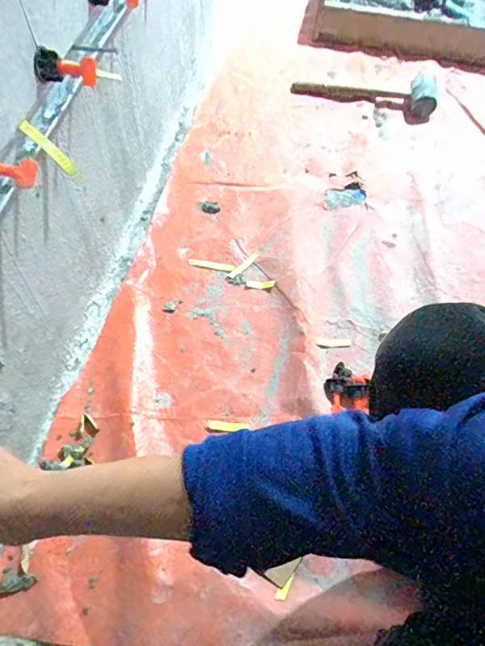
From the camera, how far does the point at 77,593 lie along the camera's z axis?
56.4 cm

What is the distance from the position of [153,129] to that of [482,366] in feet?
2.63

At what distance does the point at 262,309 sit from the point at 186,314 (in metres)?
0.13

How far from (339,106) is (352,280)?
0.51 meters

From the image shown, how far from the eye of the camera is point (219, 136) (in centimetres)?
103.0

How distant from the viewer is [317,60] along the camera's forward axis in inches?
46.95

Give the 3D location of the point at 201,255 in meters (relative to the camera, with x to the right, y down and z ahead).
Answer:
(-0.077, -0.127, 0.851)

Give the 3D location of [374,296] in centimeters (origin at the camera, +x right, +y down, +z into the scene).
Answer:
(23.8, -4.7, 81.4)

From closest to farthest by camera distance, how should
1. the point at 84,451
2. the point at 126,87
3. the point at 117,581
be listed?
the point at 117,581 → the point at 84,451 → the point at 126,87

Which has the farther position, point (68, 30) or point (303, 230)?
point (303, 230)

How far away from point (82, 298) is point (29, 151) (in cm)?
26.7

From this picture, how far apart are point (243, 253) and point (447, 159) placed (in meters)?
0.55

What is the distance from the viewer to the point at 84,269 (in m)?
0.71

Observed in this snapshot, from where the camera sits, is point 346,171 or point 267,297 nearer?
point 267,297

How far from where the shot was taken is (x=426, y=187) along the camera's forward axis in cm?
96.7

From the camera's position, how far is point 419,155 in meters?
1.01

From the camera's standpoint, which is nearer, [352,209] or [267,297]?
[267,297]

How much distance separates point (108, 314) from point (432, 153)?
0.80 m

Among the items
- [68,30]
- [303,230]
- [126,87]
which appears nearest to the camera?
[68,30]

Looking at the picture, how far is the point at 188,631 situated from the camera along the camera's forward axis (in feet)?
1.78

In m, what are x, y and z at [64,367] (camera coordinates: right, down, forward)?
(-0.274, 0.069, 0.693)

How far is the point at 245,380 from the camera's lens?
0.73 metres

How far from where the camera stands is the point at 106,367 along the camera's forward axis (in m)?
0.72
